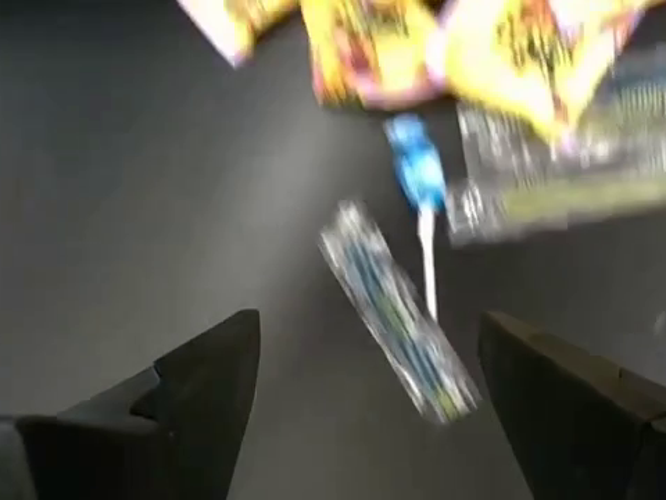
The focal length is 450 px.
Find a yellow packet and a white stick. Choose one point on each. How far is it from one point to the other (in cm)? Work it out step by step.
Yellow packet: pixel (368, 34), depth: about 19.1 cm
White stick: pixel (426, 213), depth: about 21.2 cm
Gap in the image plane: about 8.0 cm
Depth gap = 21.2 - 19.1 = 2.1 cm
Distance = sqrt(gap in the image plane^2 + depth gap^2) = sqrt(8.0^2 + 2.1^2) = 8.3 cm
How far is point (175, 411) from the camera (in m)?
0.062
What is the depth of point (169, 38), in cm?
22.0
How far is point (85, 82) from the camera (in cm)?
22.7
